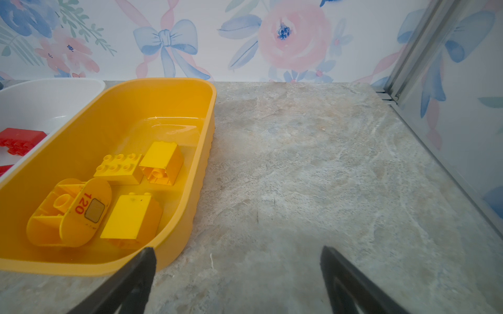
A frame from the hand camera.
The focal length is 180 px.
Check whether the yellow lego @ (161, 164) sits less than 10 in away from the jaw tips. Answer yes or no. -> Yes.
Which way is the yellow container @ (145, 111) from the hand, and how far along each of the hand's axes? -> The move is 6.1 in left, 0.7 in up and 9.4 in forward.
